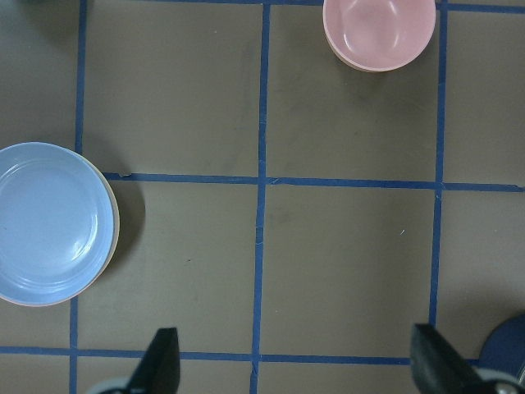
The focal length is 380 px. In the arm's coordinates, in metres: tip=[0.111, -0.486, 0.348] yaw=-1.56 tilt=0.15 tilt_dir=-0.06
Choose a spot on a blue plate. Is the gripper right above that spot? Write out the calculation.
Blue plate: pixel (59, 211)
Where the gripper would land: (272, 251)
Offset right in the picture ≈ -0.280 m
Offset up in the picture ≈ 0.060 m
Picture right, in the arm's axes = (cos(yaw), sin(yaw)) = (cos(-1.56), sin(-1.56)) = (0.011, -1.000)
Picture up, in the arm's axes = (-sin(yaw), cos(yaw)) = (1.000, 0.011)
Move = offset right × picture right + offset up × picture up = -0.280 × (0.011, -1.000) + 0.060 × (1.000, 0.011) = (0.057, 0.281) m
New position = tip + move = (0.111, -0.486) + (0.057, 0.281) = (0.168, -0.205) m
Distance to move = √(0.057² + 0.281²) = 0.287 m
Lined up (within 0.02 m)? 0.287 ≥ 0.02, so no
